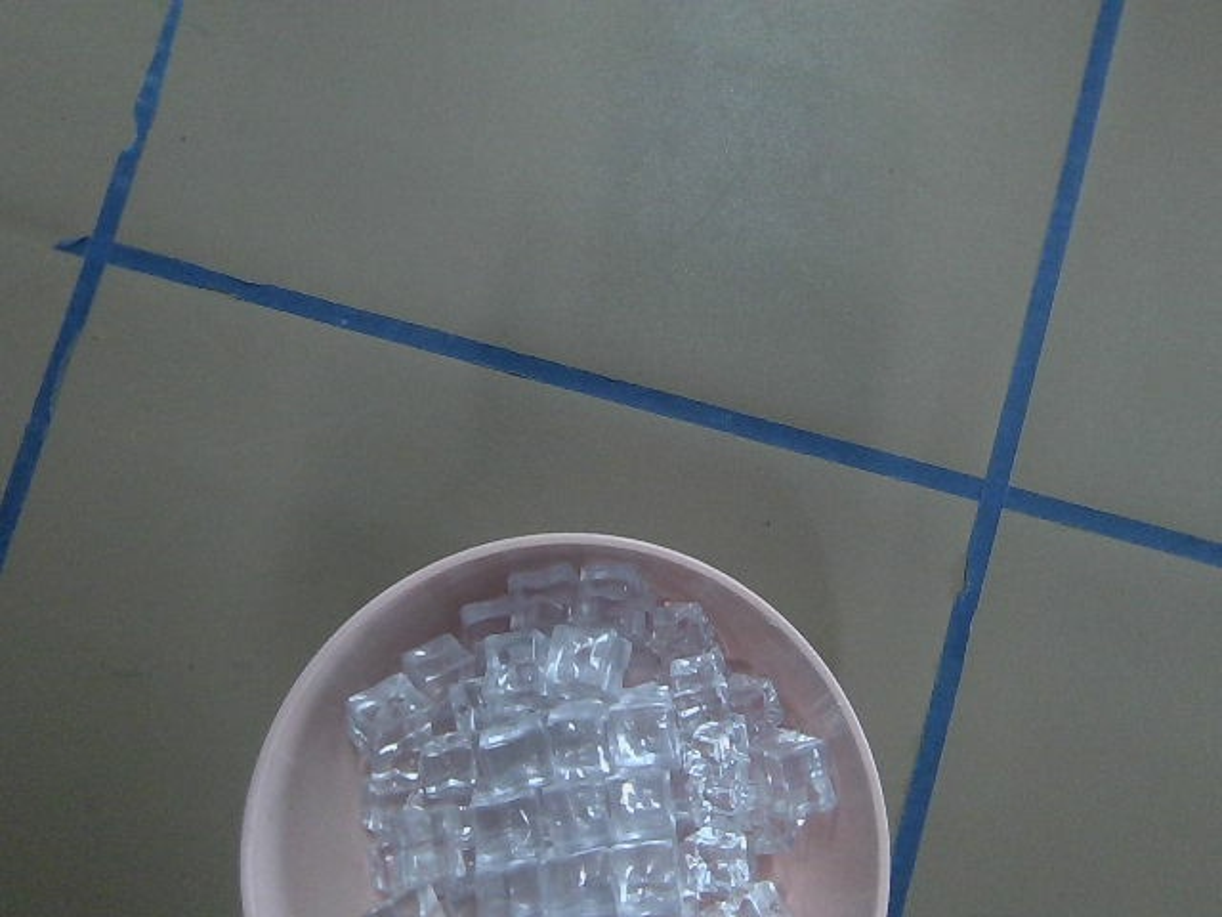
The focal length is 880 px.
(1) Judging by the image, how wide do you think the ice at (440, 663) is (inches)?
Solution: 0.8 in
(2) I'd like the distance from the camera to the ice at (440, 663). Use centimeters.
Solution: 33.2 cm
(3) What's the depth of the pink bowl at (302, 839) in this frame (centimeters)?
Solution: 30.1 cm
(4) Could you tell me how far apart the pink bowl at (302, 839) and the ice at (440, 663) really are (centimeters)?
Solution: 7.4 cm
